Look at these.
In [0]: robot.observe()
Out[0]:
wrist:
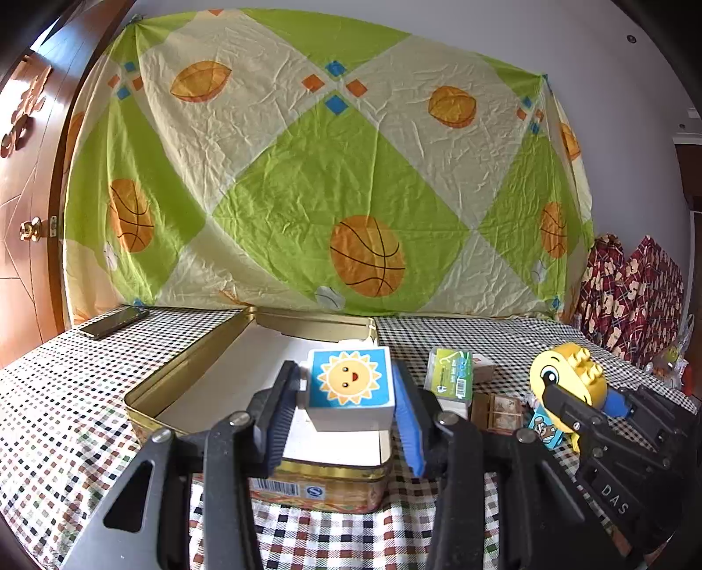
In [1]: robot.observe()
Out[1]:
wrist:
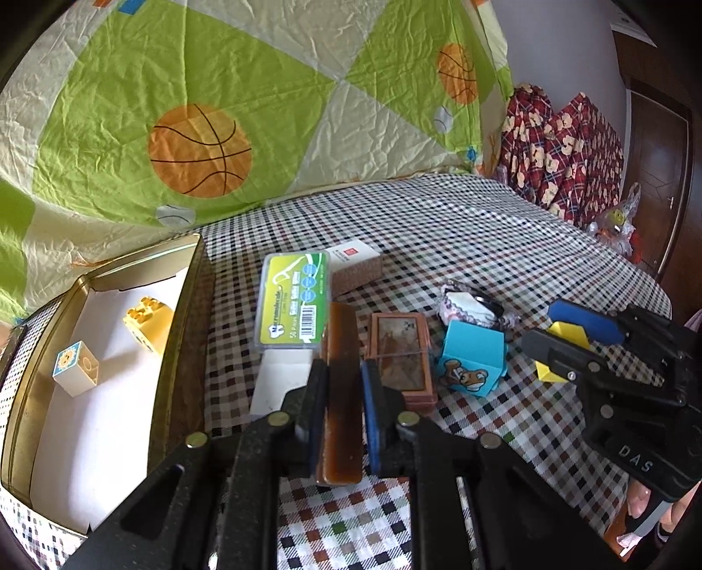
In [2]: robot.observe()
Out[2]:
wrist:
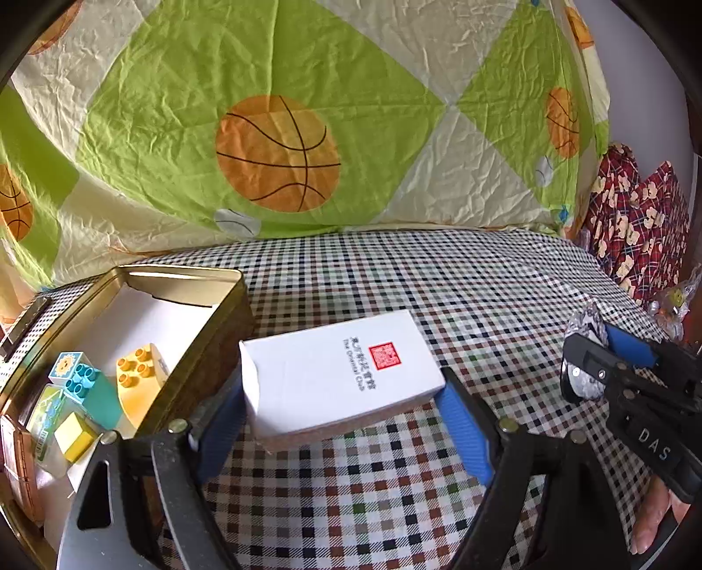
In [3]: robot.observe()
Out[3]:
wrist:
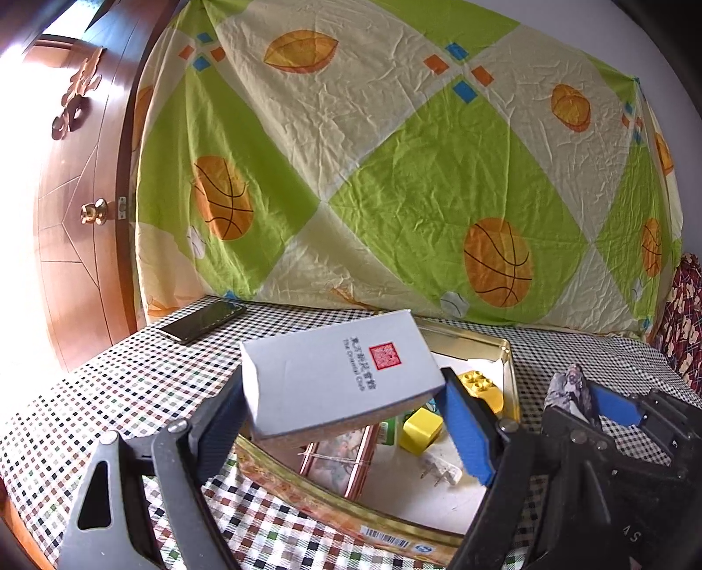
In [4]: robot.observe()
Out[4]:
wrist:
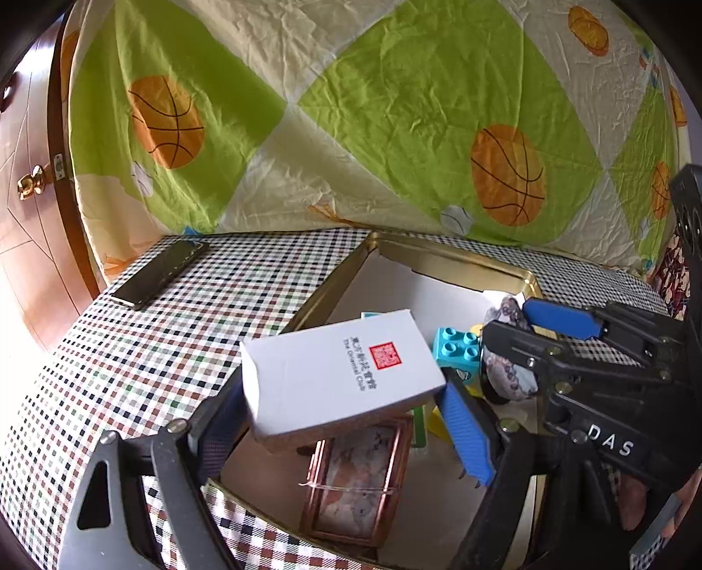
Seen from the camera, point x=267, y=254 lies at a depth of 13.6 inches.
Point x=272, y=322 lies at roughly 9.6 inches from the camera.
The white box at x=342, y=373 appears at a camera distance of 3.8 inches.
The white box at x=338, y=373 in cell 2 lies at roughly 3.9 inches from the camera.
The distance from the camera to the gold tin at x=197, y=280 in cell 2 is 8.9 inches.
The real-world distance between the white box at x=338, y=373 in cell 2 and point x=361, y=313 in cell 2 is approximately 6.0 inches.
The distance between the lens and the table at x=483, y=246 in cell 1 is 11.6 inches.
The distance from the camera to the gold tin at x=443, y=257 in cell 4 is 11.2 inches.
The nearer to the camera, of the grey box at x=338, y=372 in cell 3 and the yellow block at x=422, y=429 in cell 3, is the grey box.
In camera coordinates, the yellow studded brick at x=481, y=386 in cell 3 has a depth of 8.7 inches.
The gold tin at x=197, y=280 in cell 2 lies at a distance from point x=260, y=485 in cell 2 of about 7.3 inches.
